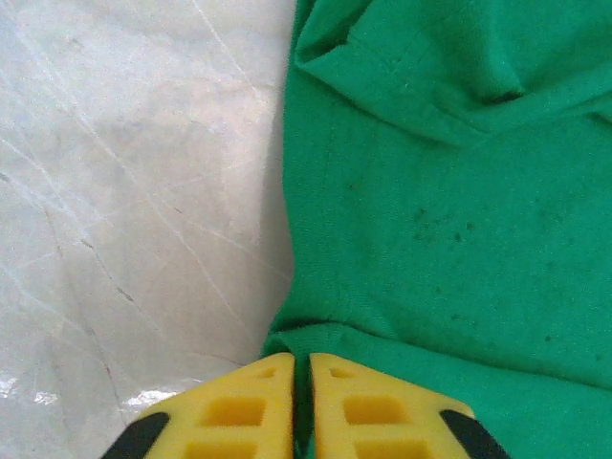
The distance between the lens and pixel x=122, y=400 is 0.099 m.
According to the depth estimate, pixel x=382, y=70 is 0.092 m from the camera.
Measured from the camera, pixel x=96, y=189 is 0.089 m away.
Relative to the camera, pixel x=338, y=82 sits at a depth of 0.094 m.
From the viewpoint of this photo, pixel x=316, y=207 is 0.106 m away.
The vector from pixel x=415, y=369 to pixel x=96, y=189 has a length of 0.106 m.
